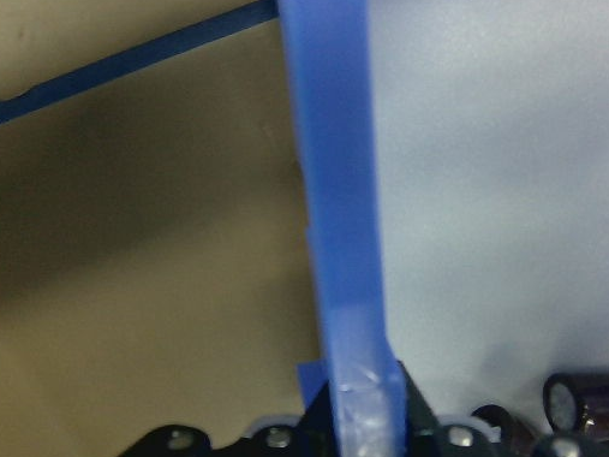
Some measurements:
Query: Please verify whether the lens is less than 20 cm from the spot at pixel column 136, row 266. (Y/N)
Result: N
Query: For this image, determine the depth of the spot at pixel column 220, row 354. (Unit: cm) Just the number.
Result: 29.9
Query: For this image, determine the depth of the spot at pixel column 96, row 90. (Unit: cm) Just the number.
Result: 24.8
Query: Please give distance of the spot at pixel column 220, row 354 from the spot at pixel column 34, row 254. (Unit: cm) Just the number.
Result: 10.5
